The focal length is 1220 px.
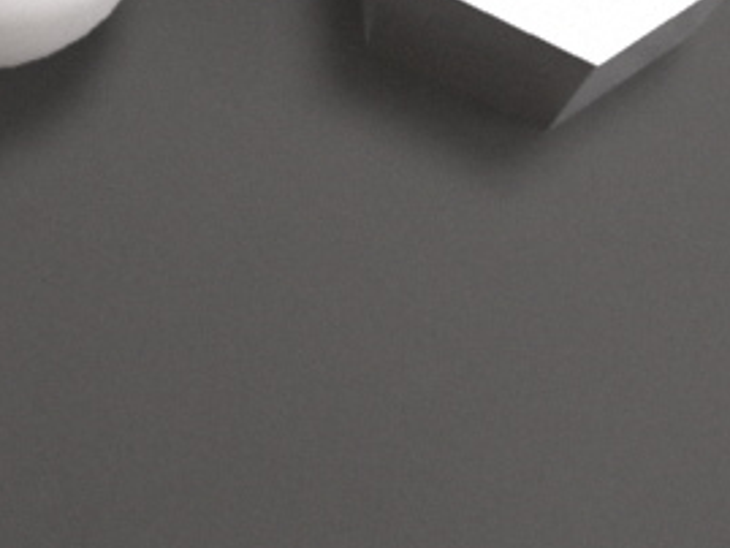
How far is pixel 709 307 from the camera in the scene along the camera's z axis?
13.4 cm

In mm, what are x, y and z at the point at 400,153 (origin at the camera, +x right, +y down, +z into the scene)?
(4, -13, 134)

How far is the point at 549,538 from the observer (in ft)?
0.41

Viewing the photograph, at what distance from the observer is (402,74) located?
0.14 m

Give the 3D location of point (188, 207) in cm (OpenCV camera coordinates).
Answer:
(-1.8, -0.7, 13.0)

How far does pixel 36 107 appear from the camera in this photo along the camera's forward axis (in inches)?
5.13

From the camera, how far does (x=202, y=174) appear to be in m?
0.13

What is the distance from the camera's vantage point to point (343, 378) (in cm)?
12.8

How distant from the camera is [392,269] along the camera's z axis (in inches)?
5.15

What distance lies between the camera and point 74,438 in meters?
0.12

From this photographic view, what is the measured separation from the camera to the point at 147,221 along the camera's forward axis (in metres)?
0.13
